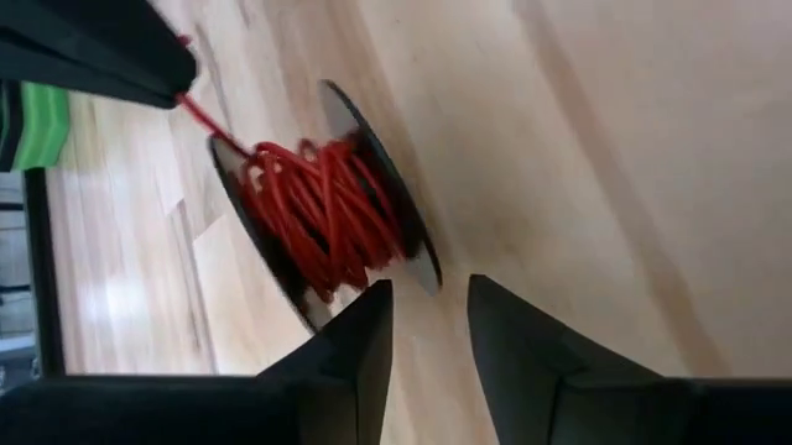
If you want to line up with the red coil, is it a left or a right move?
Left
to point at the round black reel how must the gripper move in left right and up down
A rough figure will do.
2 centimetres left, 4 centimetres up
Ignoring left-right and up-down, how far ahead of the fingers along the gripper's pointing direction is the round black reel? A rough figure will do.
About 2 centimetres
Where along the depth axis is the red coil, counting from the camera? A rough figure will do.
About 11 centimetres
What's the gripper-frame vertical offset between the gripper's line and the red coil? A rough figure will do.
3 centimetres up
